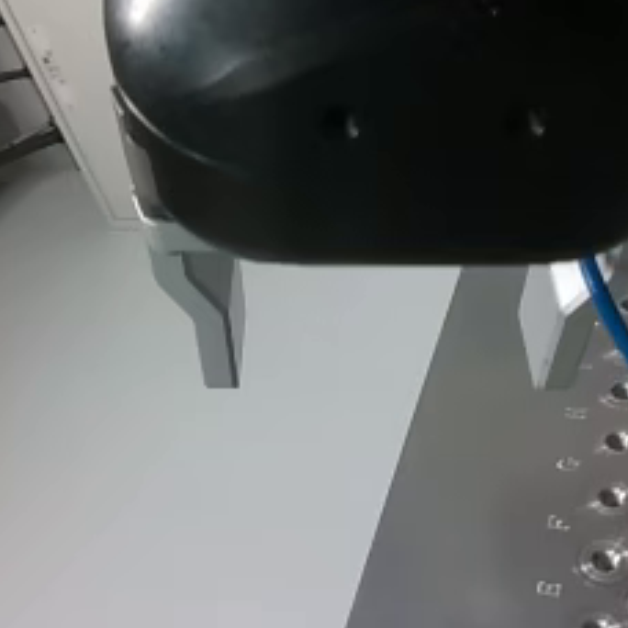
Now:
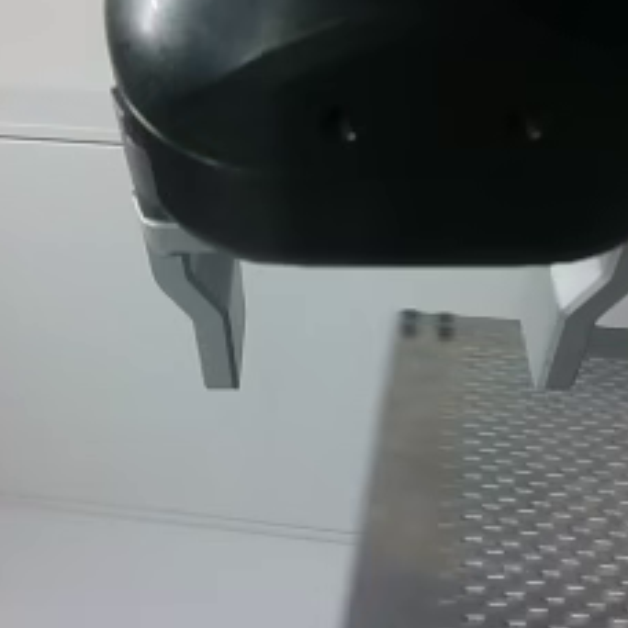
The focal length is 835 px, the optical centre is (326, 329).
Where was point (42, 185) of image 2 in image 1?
out of view
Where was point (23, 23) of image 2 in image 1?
out of view
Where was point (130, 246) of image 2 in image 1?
out of view
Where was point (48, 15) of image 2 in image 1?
out of view
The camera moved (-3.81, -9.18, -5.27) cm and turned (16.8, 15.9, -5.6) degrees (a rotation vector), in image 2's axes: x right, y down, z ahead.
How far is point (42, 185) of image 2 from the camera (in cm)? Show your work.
Match in image 1: out of view, so can't triangulate
Depth by eye: about 124.9 cm
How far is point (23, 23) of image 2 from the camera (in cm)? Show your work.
Match in image 1: out of view, so can't triangulate
Depth by eye: about 140.5 cm
